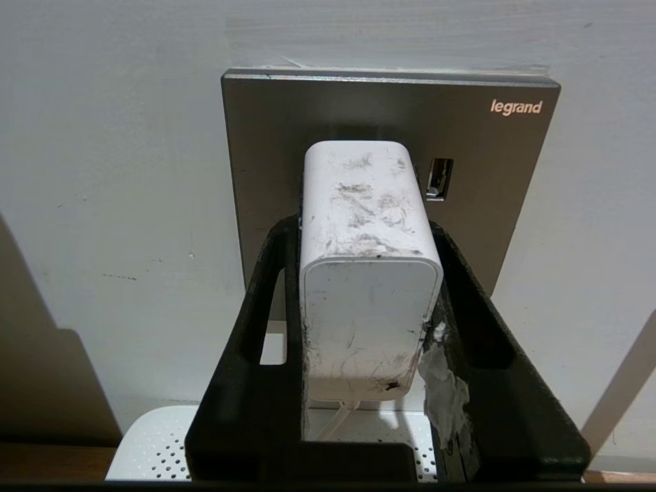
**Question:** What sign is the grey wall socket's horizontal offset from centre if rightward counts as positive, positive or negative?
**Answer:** Positive

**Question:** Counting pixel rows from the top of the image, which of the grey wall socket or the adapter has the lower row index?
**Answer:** The grey wall socket

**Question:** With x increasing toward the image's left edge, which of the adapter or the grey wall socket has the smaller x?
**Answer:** The grey wall socket

